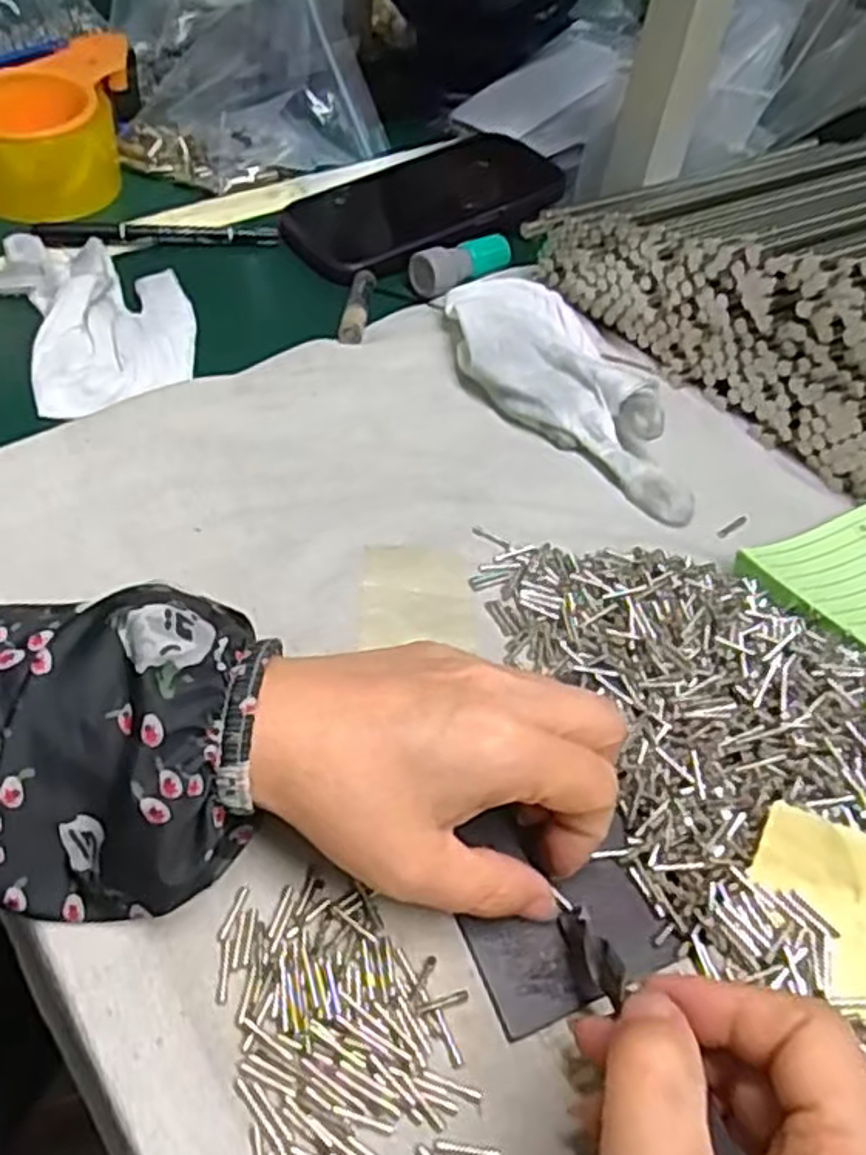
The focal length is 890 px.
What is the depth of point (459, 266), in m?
0.50
